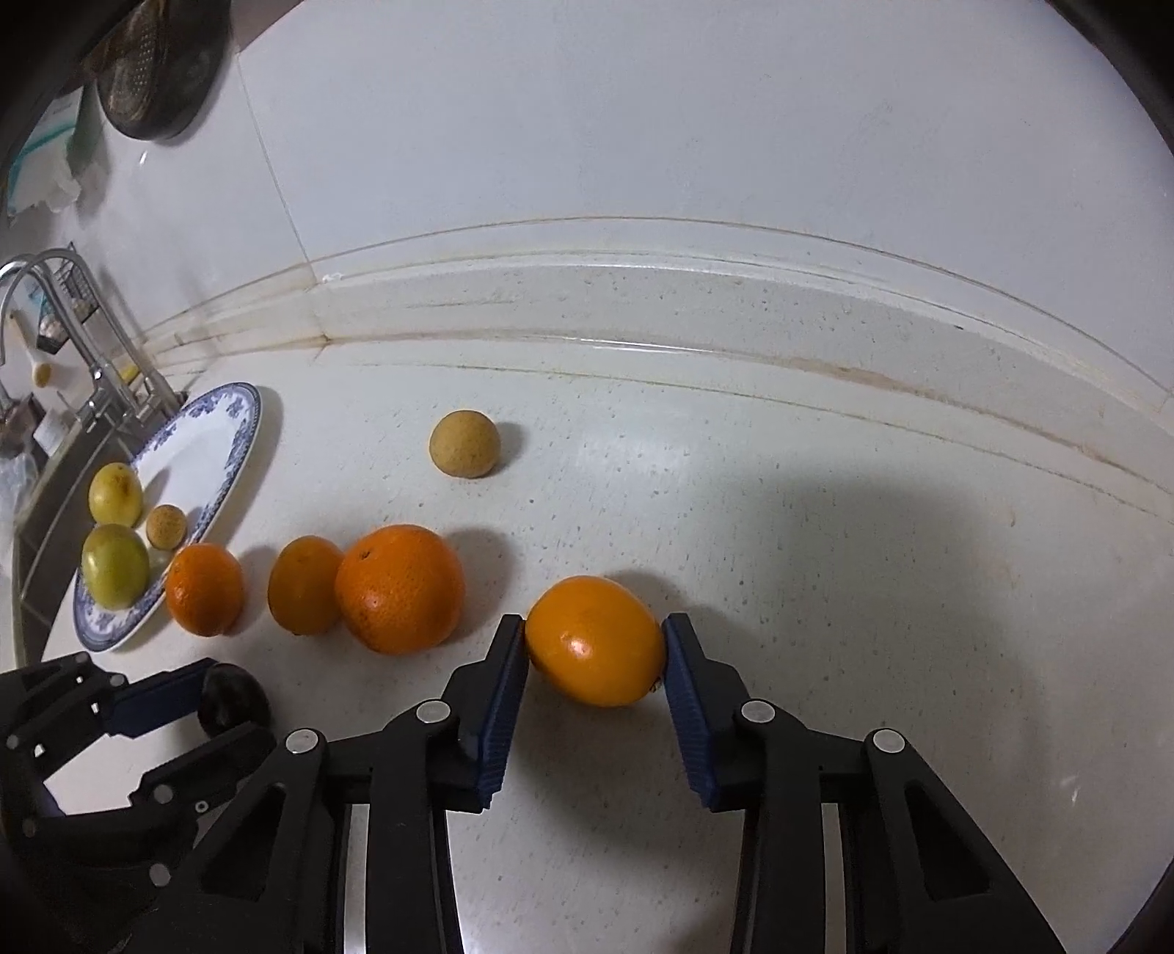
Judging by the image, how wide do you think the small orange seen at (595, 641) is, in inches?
Close to 1.4 in.
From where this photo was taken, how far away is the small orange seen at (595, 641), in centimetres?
Depth: 10.1 cm.
